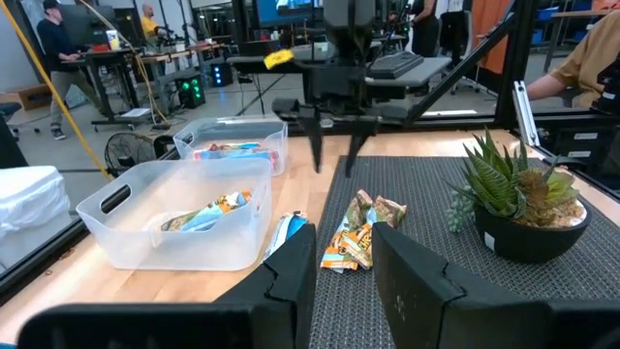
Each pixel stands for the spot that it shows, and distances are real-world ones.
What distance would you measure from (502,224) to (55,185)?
1618 millimetres

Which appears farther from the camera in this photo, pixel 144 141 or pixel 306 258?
pixel 144 141

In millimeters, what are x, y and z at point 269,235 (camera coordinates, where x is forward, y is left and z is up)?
(413, 56, -75)

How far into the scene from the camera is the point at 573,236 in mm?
294

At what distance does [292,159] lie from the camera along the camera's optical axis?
24.96 inches

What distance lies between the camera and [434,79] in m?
1.166

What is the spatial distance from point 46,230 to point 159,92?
3.195 metres

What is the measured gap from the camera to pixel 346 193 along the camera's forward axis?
494 millimetres

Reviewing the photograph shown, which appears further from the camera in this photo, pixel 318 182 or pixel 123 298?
pixel 318 182

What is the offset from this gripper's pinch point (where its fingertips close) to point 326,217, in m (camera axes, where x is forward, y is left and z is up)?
(0.330, -0.010, -0.036)

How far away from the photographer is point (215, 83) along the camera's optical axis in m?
5.054

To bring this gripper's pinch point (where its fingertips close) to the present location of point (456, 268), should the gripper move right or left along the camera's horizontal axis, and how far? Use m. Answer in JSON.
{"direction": "right", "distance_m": 0.023}

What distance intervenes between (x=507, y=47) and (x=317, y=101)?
50.3 cm

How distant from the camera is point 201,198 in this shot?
49.2 centimetres

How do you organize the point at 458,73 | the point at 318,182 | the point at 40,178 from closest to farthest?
the point at 318,182 → the point at 458,73 → the point at 40,178

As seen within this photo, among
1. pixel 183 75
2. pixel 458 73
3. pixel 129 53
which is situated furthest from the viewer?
pixel 183 75

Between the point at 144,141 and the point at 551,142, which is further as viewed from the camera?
the point at 144,141

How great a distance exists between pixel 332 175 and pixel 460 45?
145.91 inches

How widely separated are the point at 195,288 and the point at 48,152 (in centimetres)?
415.4

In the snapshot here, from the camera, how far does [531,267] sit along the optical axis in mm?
328

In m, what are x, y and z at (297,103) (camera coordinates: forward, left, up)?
(0.431, 0.020, 0.103)

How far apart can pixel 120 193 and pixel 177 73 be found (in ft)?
14.744

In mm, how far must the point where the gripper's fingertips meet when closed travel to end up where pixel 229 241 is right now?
252

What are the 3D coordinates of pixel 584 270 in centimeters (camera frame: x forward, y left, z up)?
(31.7, -27.8, -9.5)

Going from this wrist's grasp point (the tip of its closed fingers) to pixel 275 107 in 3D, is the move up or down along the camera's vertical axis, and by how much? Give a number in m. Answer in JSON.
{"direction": "up", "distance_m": 0.116}

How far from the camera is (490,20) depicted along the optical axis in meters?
3.414

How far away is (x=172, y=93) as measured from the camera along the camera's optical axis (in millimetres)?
4353
